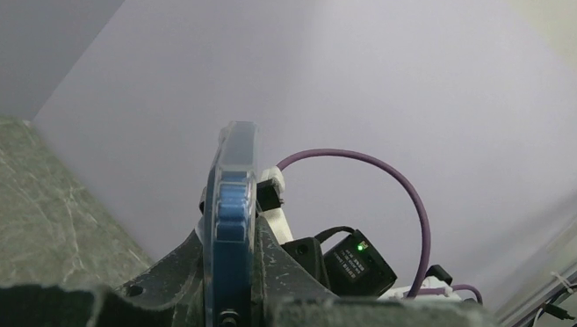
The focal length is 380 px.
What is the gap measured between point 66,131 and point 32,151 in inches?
4.17

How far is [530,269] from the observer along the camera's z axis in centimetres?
80.9

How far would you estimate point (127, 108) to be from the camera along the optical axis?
2.673 feet

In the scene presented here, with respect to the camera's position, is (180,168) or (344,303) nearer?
(344,303)

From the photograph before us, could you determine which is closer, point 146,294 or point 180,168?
point 146,294

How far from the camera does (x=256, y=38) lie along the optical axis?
31.14 inches

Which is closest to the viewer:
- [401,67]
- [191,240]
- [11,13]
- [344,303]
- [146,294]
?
[344,303]

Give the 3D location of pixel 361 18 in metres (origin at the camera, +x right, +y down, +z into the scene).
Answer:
(0.144, -0.289, 0.785)

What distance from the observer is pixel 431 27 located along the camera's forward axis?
78.7cm

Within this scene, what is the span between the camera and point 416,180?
2.610 feet

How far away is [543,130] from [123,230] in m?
0.883

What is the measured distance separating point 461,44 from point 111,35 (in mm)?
736

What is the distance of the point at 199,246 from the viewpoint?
0.103 meters

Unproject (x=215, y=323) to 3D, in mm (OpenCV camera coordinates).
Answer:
(-16, 36, 82)

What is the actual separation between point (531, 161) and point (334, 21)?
486 mm

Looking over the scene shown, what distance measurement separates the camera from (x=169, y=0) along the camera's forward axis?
802 millimetres

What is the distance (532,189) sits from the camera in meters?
0.803

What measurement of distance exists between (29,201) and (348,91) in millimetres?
632

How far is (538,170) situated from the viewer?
80.2cm

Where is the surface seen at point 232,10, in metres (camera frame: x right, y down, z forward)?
(-0.119, -0.319, 0.793)

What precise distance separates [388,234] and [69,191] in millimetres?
656

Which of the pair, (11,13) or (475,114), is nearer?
(11,13)

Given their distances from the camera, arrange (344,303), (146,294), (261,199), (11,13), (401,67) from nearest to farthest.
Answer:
1. (344,303)
2. (146,294)
3. (261,199)
4. (11,13)
5. (401,67)
